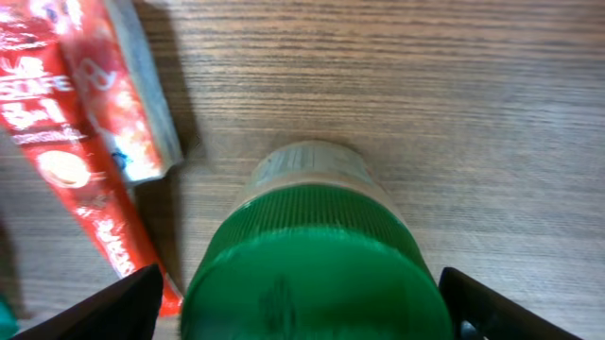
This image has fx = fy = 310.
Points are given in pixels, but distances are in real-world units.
distance from pixel (x=171, y=148) to pixel (x=18, y=234)? Answer: About 4.5 inches
Find the distance between pixel (x=512, y=45) and the camera. Answer: About 4.9 inches
How much distance separates the camera from pixel (x=171, y=148)? Answer: About 5.4 inches
Pixel (x=358, y=80) is how far from the camera? Answer: About 5.3 inches
distance from camera to pixel (x=18, y=234)? Answer: About 6.7 inches
Distance of pixel (x=561, y=282) from the lens? Answer: About 6.3 inches
I'd like the distance from the camera to pixel (x=287, y=260). Answer: About 2.6 inches
